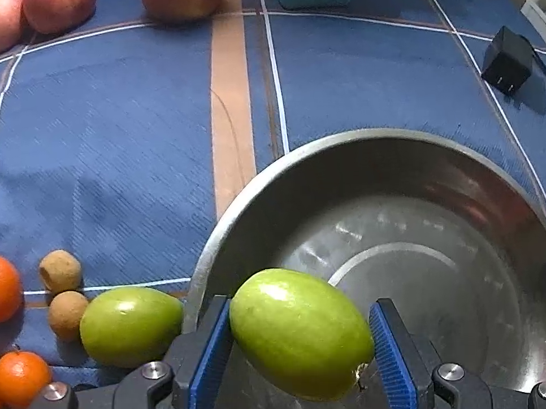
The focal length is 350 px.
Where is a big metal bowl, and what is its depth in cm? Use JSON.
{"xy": [406, 216], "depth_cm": 21.0}
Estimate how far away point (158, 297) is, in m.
0.15
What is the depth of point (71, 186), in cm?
18.6
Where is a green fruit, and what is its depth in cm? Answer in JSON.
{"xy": [299, 331], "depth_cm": 9.5}
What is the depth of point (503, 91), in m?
0.28
